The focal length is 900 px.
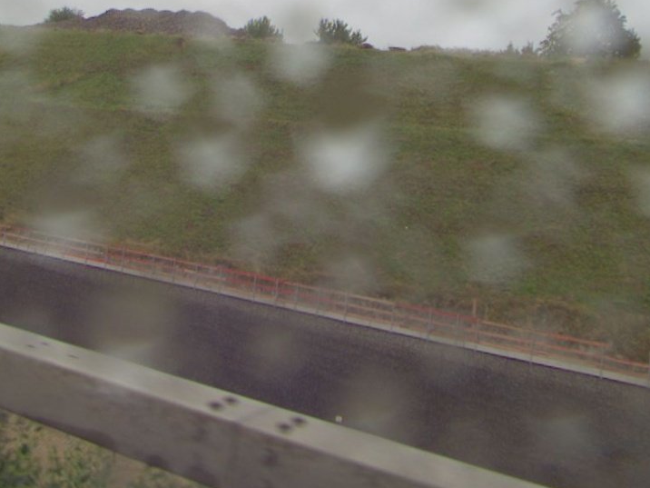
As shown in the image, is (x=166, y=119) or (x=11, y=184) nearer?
(x=11, y=184)

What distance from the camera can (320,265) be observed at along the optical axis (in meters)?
51.6

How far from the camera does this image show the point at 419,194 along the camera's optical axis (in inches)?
2187

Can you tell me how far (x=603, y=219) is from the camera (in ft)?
163

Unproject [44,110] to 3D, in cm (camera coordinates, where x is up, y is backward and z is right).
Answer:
(48, -326, -106)

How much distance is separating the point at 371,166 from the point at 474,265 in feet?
42.3

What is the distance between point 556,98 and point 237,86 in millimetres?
28274

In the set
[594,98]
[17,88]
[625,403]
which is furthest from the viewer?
[594,98]

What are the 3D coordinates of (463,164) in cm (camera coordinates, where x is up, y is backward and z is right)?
(485, -5682, 860)

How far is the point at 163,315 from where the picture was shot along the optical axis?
52.1 m

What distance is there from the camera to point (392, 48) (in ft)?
253

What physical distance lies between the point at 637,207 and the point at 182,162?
3180 cm

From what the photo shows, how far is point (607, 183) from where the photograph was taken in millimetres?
52381

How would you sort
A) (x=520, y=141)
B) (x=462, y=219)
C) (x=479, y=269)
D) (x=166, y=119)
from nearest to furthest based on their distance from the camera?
(x=479, y=269)
(x=462, y=219)
(x=520, y=141)
(x=166, y=119)

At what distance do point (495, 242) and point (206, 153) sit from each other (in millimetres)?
24956

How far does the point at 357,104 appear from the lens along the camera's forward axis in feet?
230

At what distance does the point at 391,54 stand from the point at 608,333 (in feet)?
127

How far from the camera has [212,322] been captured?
50.1m

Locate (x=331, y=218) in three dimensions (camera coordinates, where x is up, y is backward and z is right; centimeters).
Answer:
(155, -5518, 33)

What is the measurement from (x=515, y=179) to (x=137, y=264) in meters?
23.9

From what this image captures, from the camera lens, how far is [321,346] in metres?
46.6

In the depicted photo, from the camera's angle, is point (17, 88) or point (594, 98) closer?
point (17, 88)

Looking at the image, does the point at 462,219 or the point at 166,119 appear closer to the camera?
the point at 462,219
